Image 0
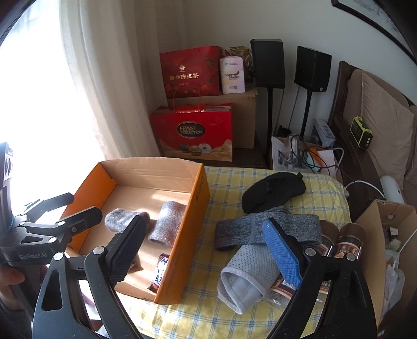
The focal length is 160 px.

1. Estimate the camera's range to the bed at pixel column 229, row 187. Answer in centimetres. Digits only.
36.5
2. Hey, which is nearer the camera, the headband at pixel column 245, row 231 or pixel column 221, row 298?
pixel column 221, row 298
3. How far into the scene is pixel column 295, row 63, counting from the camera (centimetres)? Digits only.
61.5
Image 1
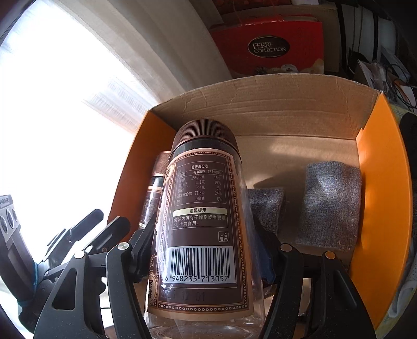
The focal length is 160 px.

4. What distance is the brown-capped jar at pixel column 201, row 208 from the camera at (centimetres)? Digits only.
7.8
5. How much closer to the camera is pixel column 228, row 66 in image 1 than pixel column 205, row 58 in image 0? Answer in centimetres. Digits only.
6.5
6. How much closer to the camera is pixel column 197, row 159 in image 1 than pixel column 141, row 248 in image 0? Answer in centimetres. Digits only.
18.2
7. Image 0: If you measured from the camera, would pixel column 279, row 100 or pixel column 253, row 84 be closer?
pixel column 253, row 84
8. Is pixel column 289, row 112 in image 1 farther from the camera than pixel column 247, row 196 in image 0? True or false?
False.
